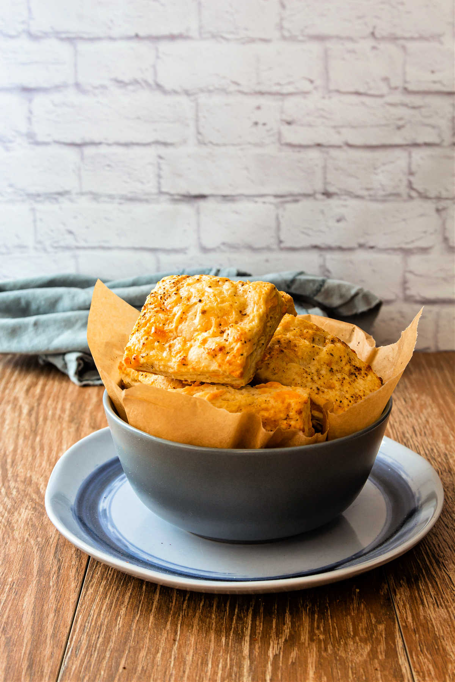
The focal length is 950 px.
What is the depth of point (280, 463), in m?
0.477
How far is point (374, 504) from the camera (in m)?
0.557
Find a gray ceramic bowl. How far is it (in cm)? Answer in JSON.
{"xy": [246, 481], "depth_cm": 48.0}
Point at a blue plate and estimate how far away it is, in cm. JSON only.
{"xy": [225, 565], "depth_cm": 49.6}
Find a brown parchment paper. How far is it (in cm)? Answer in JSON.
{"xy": [215, 419], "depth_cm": 47.3}
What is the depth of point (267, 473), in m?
0.478
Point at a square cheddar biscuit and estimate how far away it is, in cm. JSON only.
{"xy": [205, 328], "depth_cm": 50.8}
